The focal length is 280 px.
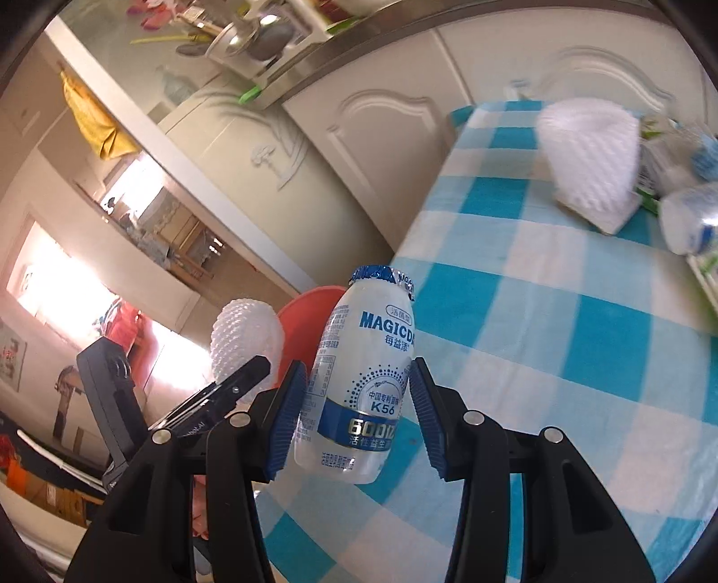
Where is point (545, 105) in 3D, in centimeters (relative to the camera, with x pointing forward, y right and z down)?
(24.4, 25.2, -26.2)

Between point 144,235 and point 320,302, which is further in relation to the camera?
point 144,235

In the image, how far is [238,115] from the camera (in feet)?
1.729

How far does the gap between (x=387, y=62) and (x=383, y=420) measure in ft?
1.597

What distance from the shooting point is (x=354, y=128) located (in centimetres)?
50.0

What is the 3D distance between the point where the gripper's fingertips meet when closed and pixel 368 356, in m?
0.032

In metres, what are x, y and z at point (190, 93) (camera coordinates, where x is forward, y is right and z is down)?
(0.428, -0.405, -0.485)

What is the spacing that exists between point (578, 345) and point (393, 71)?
46.0 centimetres

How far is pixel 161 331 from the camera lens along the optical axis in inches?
99.87

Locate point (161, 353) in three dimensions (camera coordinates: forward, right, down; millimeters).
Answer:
(2212, -2002, 561)

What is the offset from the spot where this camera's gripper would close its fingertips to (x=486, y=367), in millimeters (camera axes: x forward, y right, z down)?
(18, 72, 5)

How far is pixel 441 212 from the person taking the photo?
23.6cm

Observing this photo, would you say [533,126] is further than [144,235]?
No

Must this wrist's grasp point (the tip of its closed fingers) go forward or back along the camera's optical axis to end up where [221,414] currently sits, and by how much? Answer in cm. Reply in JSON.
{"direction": "forward", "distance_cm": 2.5}

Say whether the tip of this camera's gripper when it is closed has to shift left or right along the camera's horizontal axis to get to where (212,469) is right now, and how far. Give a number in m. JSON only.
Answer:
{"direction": "left", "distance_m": 0.037}

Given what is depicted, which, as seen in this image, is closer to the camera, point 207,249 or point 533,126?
point 533,126

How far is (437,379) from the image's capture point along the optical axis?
0.524ft

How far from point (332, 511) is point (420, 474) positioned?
0.066m

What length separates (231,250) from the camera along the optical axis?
7.901 feet

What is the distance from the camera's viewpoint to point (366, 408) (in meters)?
0.096

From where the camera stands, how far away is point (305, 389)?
108 mm

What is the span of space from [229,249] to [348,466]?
2739 mm

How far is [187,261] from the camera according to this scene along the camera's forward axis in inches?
86.86

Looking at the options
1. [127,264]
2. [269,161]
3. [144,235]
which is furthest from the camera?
[144,235]

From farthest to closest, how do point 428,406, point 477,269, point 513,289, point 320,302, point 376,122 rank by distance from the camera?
point 376,122
point 320,302
point 477,269
point 513,289
point 428,406

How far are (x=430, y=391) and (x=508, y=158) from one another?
258 millimetres

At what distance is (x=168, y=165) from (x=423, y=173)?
1.779 feet
